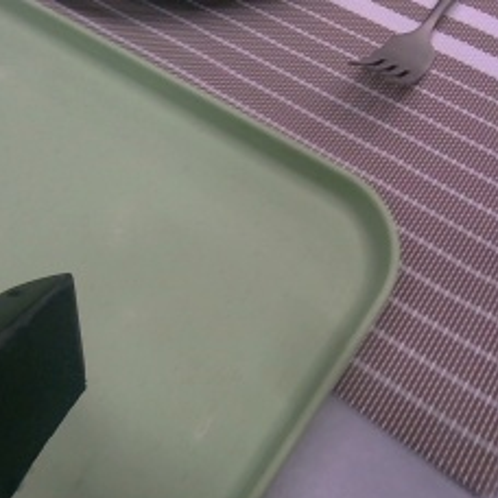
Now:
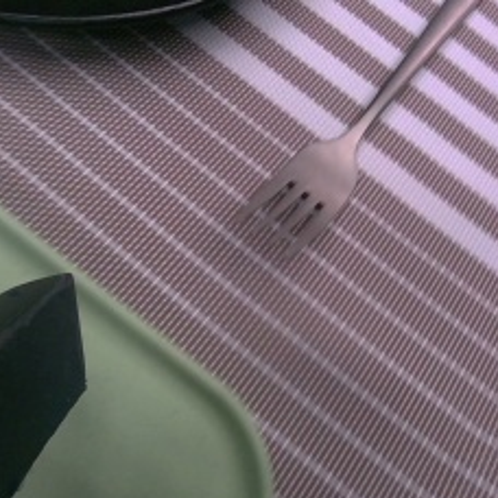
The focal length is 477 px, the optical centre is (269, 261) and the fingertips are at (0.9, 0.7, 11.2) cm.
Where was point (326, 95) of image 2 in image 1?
[398, 4]
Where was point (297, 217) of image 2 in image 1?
[386, 83]
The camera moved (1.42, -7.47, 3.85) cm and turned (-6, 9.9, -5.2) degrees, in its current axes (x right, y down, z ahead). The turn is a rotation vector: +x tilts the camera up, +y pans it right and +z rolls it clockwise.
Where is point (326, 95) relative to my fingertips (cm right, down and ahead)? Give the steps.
In image 1: (398, 4)
Lens distortion: small
Without the rotation = (398, 4) rotated by (6, -9.9, 5.2) degrees = (343, -44)
Parallax in y = -44 - 95 = -139 px
Pixels from centre = -44 - 261 = -305 px
Depth = (focal length * move down - pixels from centre * move ahead) / parallax = (477 * (-7.47) - (-305) * 3.85) / (-139) = (-3563.19 - (-1174.25)) / (-139) = -2388.94 / (-139) = 17.2 cm
Right of the camera = (x - centre x) * depth / focal length = (326 - 269) * 17.2 / 477 = 2.1 cm
Down from the camera = (y - centre y) * depth / focal length = (95 - 261) * 17.2 / 477 = -6.0 cm
From the fingertips = (right, down, depth) - fingertips = (2.1, -6.0, 17.2) - (0.9, 0.7, 11.2) = (1.2, -6.7, 6.0) cm
Would closing now pinch that exact spot? no
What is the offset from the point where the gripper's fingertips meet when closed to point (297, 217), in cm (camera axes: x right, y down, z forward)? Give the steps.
In image 1: (386, 83)
Lens distortion: small
Without the rotation = (386, 83) rotated by (6, -9.9, 5.2) degrees = (323, 38)
Parallax in y = 38 - 217 = -179 px
Pixels from centre = 38 - 261 = -223 px
Depth = (focal length * move down - pixels from centre * move ahead) / parallax = (477 * (-7.47) - (-223) * 3.85) / (-179) = (-3563.19 - (-858.55)) / (-179) = -2704.64 / (-179) = 15.1 cm
Right of the camera = (x - centre x) * depth / focal length = (297 - 269) * 15.1 / 477 = 0.9 cm
Down from the camera = (y - centre y) * depth / focal length = (217 - 261) * 15.1 / 477 = -1.4 cm
From the fingertips = (right, down, depth) - fingertips = (0.9, -1.4, 15.1) - (0.9, 0.7, 11.2) = (0.0, -2.1, 3.9) cm
Would closing now pinch that exact spot? no
